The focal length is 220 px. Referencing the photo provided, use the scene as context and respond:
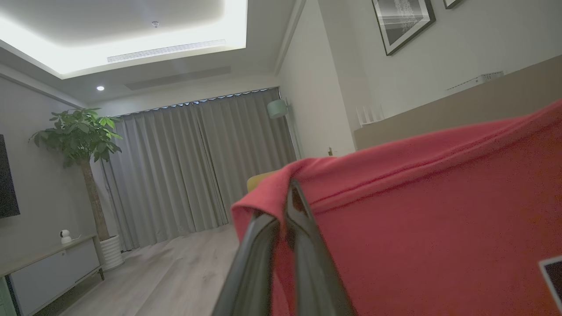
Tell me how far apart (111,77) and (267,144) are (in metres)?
2.306

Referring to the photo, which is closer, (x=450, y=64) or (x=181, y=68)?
(x=450, y=64)

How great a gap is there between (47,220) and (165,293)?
1563mm

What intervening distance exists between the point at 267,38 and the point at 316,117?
4.077 feet

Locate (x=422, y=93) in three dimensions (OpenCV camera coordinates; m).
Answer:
(0.934, -0.500, 1.403)

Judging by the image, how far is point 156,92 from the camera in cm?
328.3

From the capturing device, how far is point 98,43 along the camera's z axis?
235.1cm

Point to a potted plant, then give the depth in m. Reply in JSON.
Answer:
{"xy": [83, 145], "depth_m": 2.365}

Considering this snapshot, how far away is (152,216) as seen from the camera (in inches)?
127.91

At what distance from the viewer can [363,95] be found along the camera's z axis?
1869 mm

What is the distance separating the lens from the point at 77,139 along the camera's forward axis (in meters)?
2.311

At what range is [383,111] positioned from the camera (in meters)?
1.791

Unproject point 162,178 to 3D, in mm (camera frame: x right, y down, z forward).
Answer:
(-1829, 155, 3297)

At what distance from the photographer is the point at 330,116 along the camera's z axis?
213.3 cm

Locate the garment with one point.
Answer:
(416,211)

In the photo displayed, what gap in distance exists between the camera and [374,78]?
1.803 m

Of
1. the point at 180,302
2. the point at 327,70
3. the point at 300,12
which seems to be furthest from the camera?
the point at 300,12

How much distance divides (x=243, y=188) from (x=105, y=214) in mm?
1943

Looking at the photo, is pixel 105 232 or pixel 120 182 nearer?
pixel 105 232
